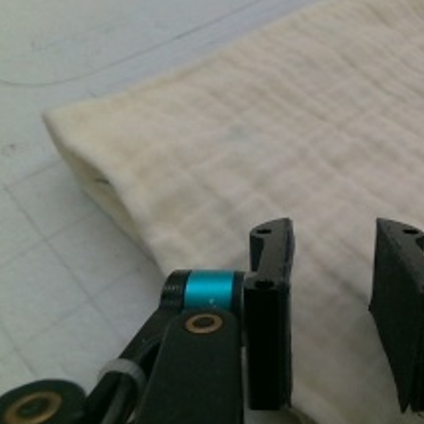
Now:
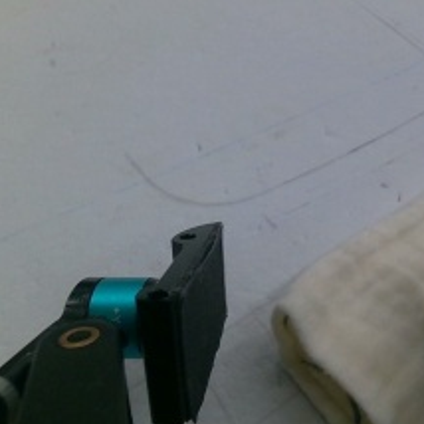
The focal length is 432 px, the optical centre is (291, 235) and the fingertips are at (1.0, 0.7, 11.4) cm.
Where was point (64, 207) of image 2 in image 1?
out of view
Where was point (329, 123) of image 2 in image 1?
[159, 18]
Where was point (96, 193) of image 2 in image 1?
out of view
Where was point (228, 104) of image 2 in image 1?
[64, 9]
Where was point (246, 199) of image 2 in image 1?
[72, 79]
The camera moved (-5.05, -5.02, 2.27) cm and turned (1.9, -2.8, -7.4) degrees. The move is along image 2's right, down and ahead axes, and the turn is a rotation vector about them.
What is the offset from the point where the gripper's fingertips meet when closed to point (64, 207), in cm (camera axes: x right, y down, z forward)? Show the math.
In image 1: out of view, so can't triangulate
Estimated depth ≈ 13.0 cm
Right of the camera = (x - centre x) · depth / focal length = (64 - 291) · 13.0 / 432 = -6.8 cm
Down from the camera = (y - centre y) · depth / focal length = (207 - 235) · 13.0 / 432 = -0.8 cm
From the fingertips = (right, down, depth) - fingertips = (-6.8, -0.8, 13.0) - (1.0, 0.7, 11.4) = (-7.8, -1.5, 1.6) cm
Between the fingers? no
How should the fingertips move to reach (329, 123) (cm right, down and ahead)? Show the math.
In image 1: (159, 18)
Lens distortion: small
With the camera's turn undone = (159, 18) rotated by (-1.9, 2.8, 7.4) degrees = (211, 25)
Parallax in x = 211 - 329 = -118 px
Pixels from centre = 211 - 291 = -80 px
Depth = (focal length · move right - pixels from centre · move ahead) / parallax = (432 · (-5.05) - (-80) · 2.27) / (-118) = (-2181.6 - (-181.6)) / (-118) = -2000 / (-118) = 16.9 cm
Right of the camera = (x - centre x) · depth / focal length = (329 - 291) · 16.9 / 432 = 1.5 cm
Down from the camera = (y - centre y) · depth / focal length = (123 - 235) · 16.9 / 432 = -4.4 cm
From the fingertips = (right, down, depth) - fingertips = (1.5, -4.4, 16.9) - (1.0, 0.7, 11.4) = (0.5, -5.1, 5.5) cm
Between the fingers? no
